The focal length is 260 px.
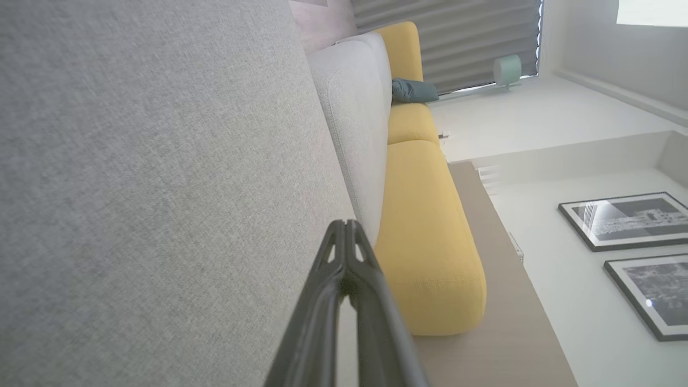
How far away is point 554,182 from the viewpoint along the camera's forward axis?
6.183 feet

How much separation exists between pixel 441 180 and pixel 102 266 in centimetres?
124.7

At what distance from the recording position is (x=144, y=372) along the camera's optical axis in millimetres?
119

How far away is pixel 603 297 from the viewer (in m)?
1.15

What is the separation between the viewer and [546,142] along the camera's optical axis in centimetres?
184.7

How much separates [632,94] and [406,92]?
1.87 meters

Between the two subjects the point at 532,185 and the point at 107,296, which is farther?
the point at 532,185

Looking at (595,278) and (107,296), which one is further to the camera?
(595,278)

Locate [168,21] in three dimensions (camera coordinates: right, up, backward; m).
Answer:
(-0.102, 0.107, -0.147)

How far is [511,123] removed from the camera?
2.26 meters

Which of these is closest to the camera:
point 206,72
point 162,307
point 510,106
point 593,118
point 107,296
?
point 107,296

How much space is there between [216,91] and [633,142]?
8.349ft

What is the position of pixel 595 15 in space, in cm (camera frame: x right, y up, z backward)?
(249.6, 188.4, -241.6)

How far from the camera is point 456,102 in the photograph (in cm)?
311.6

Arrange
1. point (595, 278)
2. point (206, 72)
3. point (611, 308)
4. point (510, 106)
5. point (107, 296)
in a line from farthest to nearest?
point (510, 106) → point (595, 278) → point (611, 308) → point (206, 72) → point (107, 296)

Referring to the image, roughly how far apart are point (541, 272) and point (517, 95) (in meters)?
2.33

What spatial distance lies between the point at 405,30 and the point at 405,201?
2.15 m

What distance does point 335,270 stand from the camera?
0.252 feet

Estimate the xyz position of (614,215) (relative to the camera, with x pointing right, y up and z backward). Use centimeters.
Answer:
(158.7, -6.0, -147.3)

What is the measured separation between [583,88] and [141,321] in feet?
12.07

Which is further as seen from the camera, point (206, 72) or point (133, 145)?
point (206, 72)

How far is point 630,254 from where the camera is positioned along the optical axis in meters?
1.26

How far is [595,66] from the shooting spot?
2529 mm
